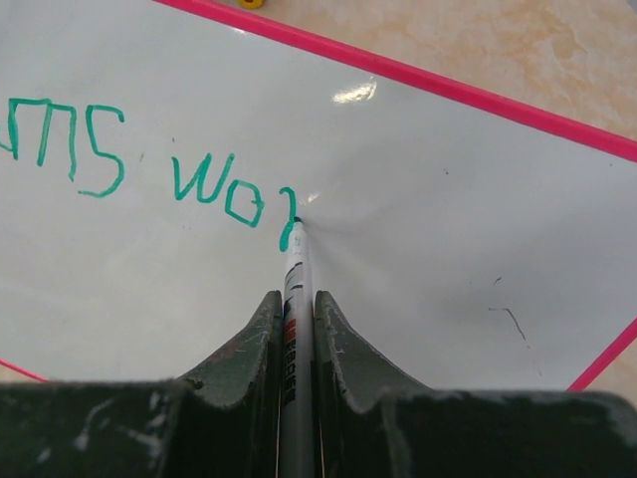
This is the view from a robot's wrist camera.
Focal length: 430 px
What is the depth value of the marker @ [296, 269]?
~15.2 cm
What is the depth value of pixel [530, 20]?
~42.7 cm
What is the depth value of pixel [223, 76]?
~16.5 cm
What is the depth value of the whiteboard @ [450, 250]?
~17.3 cm
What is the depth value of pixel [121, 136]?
~19.3 cm
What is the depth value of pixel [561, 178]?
~15.0 cm
